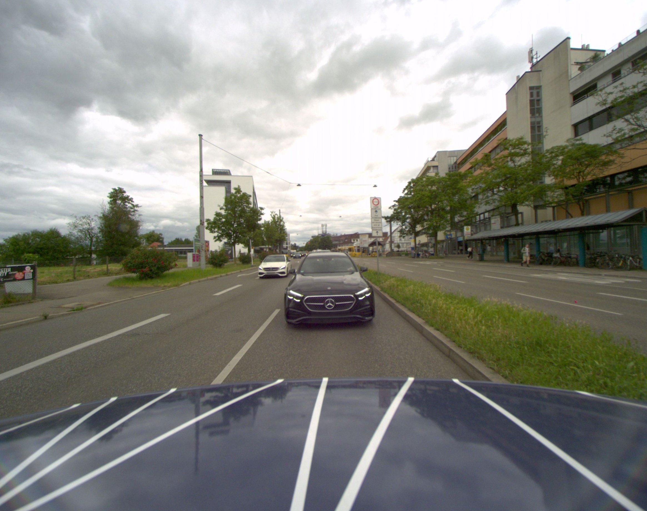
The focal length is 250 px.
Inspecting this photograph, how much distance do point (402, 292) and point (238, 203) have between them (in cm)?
2493

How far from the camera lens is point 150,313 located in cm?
765

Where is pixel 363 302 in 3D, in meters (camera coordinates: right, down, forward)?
(0.83, 0.95, 5.20)

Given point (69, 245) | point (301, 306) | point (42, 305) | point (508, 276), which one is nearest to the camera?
point (301, 306)

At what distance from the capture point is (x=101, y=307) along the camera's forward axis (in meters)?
8.52

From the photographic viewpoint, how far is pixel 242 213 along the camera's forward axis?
27.1 m

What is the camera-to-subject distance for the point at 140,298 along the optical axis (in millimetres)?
10301

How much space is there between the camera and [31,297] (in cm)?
867

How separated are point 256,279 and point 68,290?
8554 millimetres

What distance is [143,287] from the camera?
12577 millimetres

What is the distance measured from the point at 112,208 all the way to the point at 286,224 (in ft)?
101

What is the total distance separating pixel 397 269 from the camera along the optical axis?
2038 cm

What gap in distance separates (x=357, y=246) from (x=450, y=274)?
190ft

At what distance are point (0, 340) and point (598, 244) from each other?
3969 centimetres

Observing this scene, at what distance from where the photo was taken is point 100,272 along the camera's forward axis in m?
19.2

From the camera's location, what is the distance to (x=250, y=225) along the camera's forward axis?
2691cm

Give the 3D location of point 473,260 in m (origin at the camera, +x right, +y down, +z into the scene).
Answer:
(17.04, 0.58, 28.39)

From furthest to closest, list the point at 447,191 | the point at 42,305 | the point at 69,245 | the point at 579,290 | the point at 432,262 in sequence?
the point at 69,245, the point at 447,191, the point at 432,262, the point at 579,290, the point at 42,305

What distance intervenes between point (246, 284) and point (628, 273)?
2143cm

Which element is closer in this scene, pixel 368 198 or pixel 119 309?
pixel 119 309

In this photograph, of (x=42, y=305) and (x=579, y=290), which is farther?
(x=579, y=290)

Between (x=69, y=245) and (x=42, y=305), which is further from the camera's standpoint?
(x=69, y=245)

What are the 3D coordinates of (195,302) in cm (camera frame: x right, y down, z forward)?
(-453, 167, 910)
